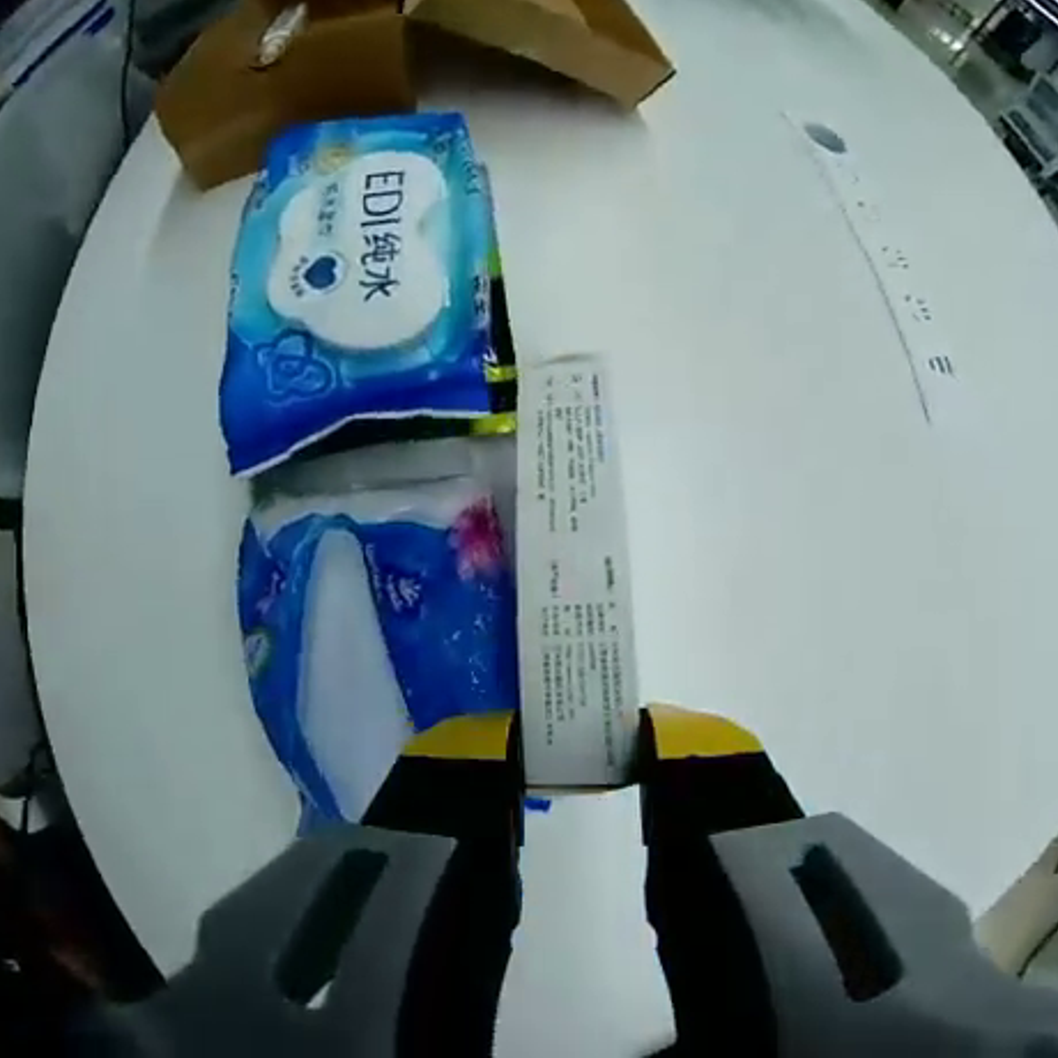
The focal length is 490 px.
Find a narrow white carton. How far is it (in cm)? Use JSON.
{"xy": [576, 642], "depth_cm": 11.0}
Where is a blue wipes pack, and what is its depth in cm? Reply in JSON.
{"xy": [362, 286], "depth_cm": 15.6}
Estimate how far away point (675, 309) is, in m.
0.22
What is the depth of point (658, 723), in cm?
9.7
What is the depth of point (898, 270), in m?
0.26
